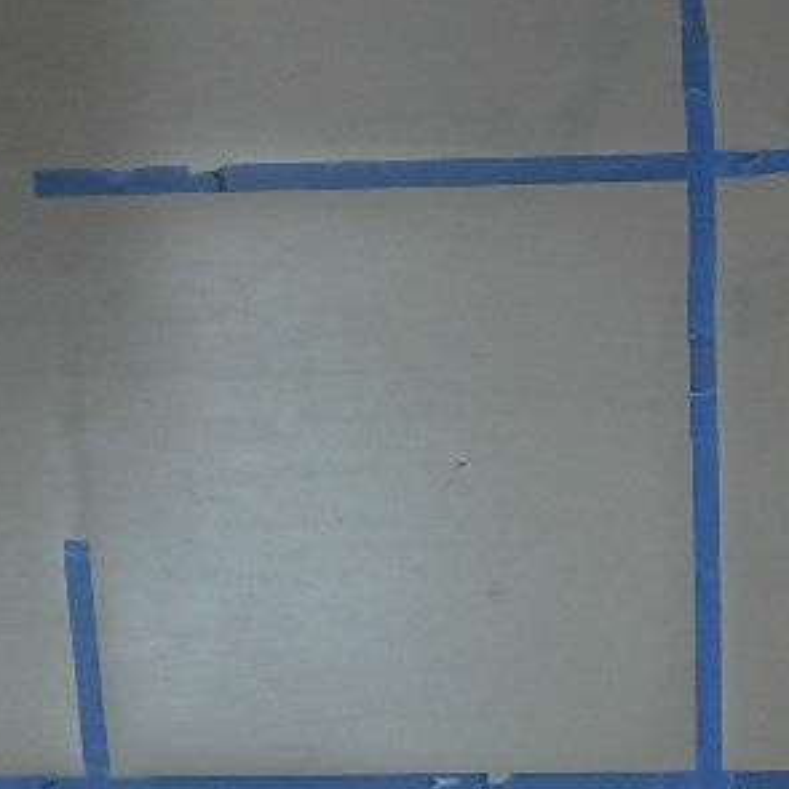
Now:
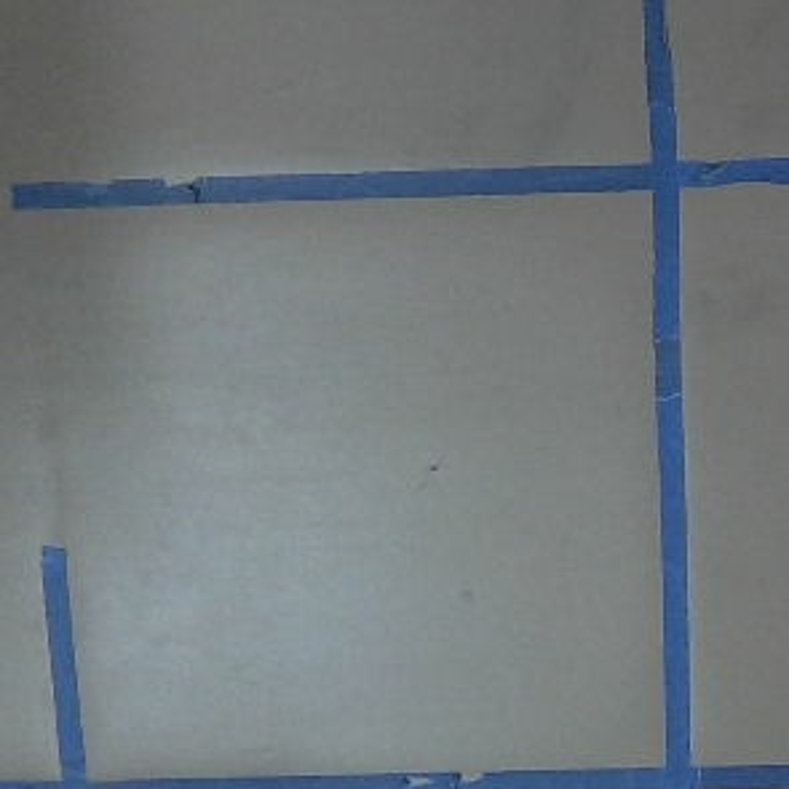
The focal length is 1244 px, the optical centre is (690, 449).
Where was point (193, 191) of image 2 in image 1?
[218, 179]
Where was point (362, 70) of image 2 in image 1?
[390, 55]
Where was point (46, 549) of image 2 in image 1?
[69, 542]
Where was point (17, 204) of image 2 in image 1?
[39, 191]
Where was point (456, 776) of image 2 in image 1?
[482, 777]
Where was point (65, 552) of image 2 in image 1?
[87, 545]
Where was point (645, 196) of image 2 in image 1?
[681, 187]
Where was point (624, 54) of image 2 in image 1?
[660, 39]
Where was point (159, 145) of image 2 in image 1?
[182, 132]
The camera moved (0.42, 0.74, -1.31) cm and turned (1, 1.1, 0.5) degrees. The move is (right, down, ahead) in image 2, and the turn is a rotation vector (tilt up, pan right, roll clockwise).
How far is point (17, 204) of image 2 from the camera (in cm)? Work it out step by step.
Match in image 1: (39, 191)
Lens distortion: small
Corrected for the turn = (39, 191) rotated by (-1, -1.1, -0.5) degrees = (8, 217)
Parallax in y = 217 - 204 = 13 px
Pixels from centre = 217 - 449 = -232 px
Depth = (focal length × move down - pixels from centre × move ahead) / parallax = (1244 × 0.74 - (-232) × (-1.31)) / 13 = (920.56 - 303.92) / 13 = 616.64 / 13 = 47.4 cm
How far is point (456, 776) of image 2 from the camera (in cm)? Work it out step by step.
Match in image 1: (482, 777)
Lens distortion: small
Corrected for the turn = (482, 777) rotated by (-1, -1.1, -0.5) degrees = (459, 803)
Parallax in y = 803 - 776 = 27 px
Pixels from centre = 803 - 449 = 354 px
Depth = (focal length × move down - pixels from centre × move ahead) / parallax = (1244 × 0.74 - 354 × (-1.31)) / 27 = (920.56 - (-463.74)) / 27 = 1384.3 / 27 = 51.3 cm
